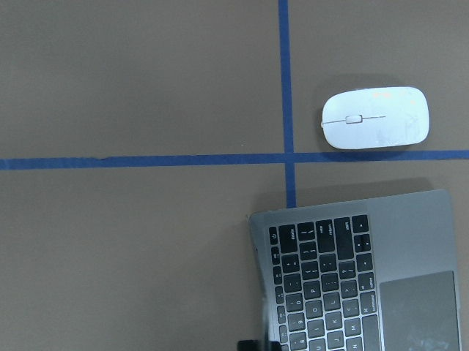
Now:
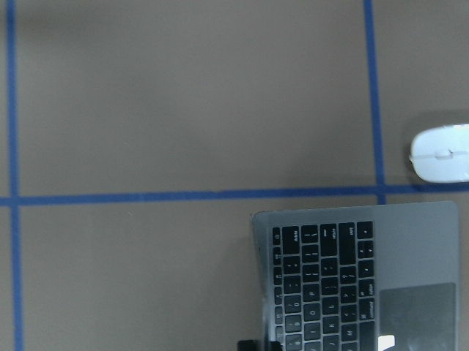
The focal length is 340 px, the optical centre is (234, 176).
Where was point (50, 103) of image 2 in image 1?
out of view
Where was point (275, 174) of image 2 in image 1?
[172, 139]
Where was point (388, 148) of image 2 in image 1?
[298, 112]
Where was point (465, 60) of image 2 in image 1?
[381, 20]
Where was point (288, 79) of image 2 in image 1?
[188, 30]
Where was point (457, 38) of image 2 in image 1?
out of view
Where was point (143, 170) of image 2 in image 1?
[12, 131]
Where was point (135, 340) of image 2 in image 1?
[4, 332]
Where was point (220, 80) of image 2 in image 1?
[108, 27]
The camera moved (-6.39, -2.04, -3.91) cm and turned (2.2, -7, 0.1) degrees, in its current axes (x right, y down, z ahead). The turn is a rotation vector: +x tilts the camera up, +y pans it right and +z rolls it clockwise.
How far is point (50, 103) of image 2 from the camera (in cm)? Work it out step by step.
In image 1: out of view, so can't triangulate
Depth by eye ≈ 36.9 cm
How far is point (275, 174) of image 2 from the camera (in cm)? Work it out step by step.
In image 1: (172, 139)
Lens distortion: small
With the camera's turn undone = (172, 139) rotated by (-2.2, 7, -0.1) degrees = (214, 153)
Disparity in x = 214 - 275 = -61 px
Pixels from centre = 214 - 234 = -20 px
Depth = (focal length * move right - pixels from centre * move ahead) / disparity = (340 * (-6.39) - (-20) * (-3.91)) / (-61) = (-2172.6 - 78.2) / (-61) = -2250.8 / (-61) = 36.9 cm
